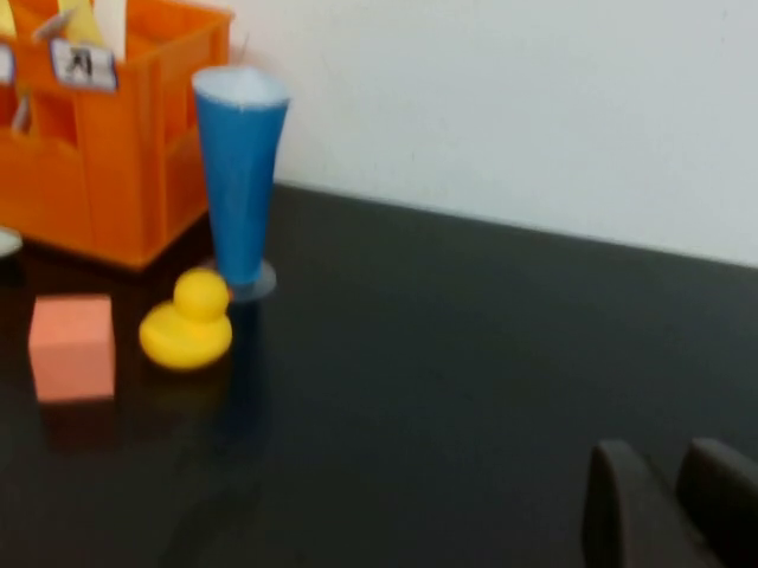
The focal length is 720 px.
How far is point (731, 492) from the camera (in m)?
0.102
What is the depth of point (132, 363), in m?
0.395
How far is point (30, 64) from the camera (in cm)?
39.3
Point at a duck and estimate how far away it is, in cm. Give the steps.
Position in the image: (185, 331)
Edges: (158, 365), (225, 288)
Apparent size = √((225 - 158)² + (365 - 288)²) = 102 px
Actual size ≈ 5.5 cm
Distance from the camera = focal length · actual size / apparent size = 720 · 5.5 / 102 = 38.8 cm
